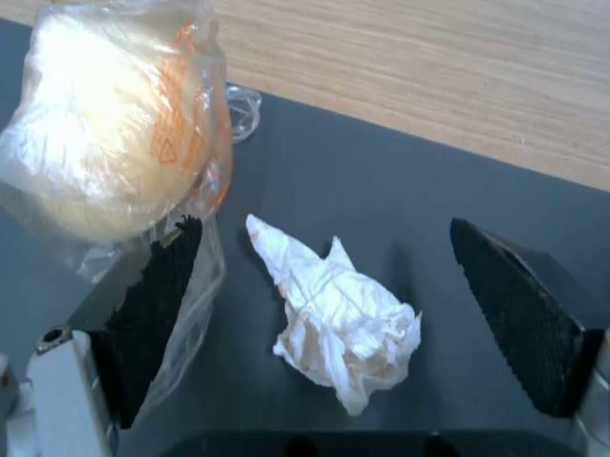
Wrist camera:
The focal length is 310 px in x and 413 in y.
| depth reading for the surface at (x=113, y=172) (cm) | 9.8 |
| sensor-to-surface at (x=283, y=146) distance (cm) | 15.9 |
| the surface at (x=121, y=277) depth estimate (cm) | 8.4 |
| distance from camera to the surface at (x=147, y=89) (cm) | 10.1 |
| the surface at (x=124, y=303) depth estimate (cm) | 7.7 |
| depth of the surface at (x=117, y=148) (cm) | 9.8 |
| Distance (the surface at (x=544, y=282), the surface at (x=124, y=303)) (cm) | 11.0 |
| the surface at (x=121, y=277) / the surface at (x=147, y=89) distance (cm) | 4.7 |
